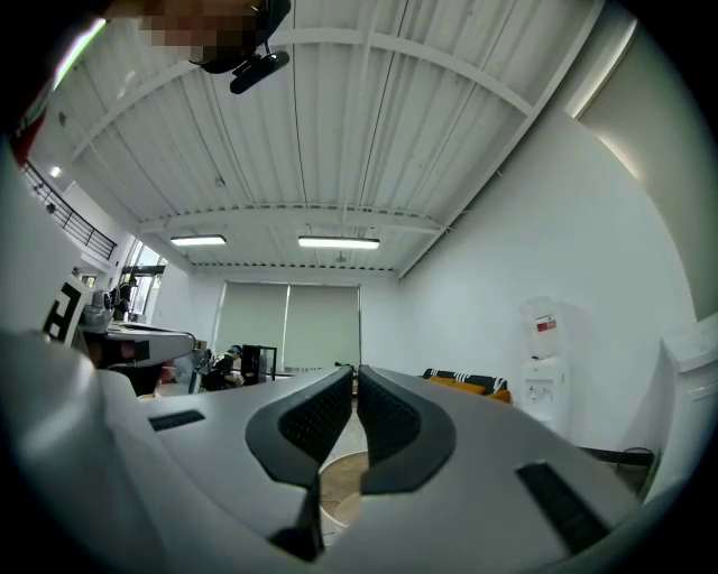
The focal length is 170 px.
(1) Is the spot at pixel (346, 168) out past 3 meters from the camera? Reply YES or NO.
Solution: NO
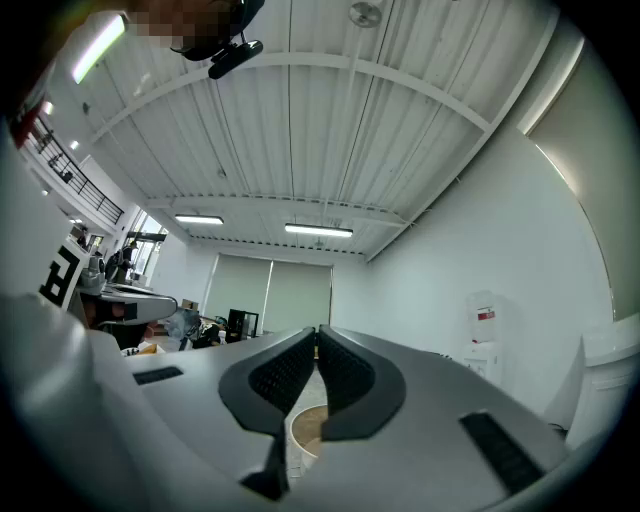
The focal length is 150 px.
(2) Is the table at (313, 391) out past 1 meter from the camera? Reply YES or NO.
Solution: YES
